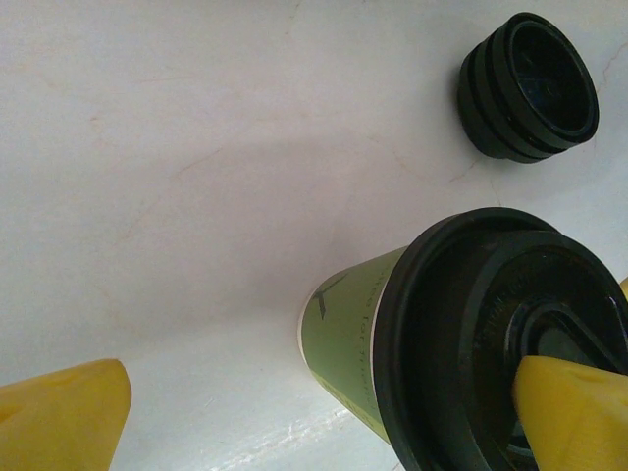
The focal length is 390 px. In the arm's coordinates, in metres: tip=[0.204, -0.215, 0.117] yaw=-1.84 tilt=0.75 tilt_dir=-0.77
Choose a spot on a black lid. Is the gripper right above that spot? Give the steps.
Black lid: at (471, 324)
Spot straight below the gripper: (235, 345)
Offset right in the picture ≈ 0.030 m
Offset up in the picture ≈ 0.012 m
Picture right, in the arm's axes = (cos(yaw), sin(yaw)) = (cos(-1.84), sin(-1.84)) = (-0.266, -0.964)
Picture up, in the arm's axes = (-sin(yaw), cos(yaw)) = (0.964, -0.266)
Move = offset right × picture right + offset up × picture up = 0.030 × (-0.266, -0.964) + 0.012 × (0.964, -0.266) = (0.004, -0.032) m
Goal = tip + move = (0.204, -0.215) + (0.004, -0.032) = (0.208, -0.247) m
Length of the move = √(0.004² + (-0.032)²) = 0.032 m
Lined up (within 0.02 m)? 0.032 ≥ 0.02, so no
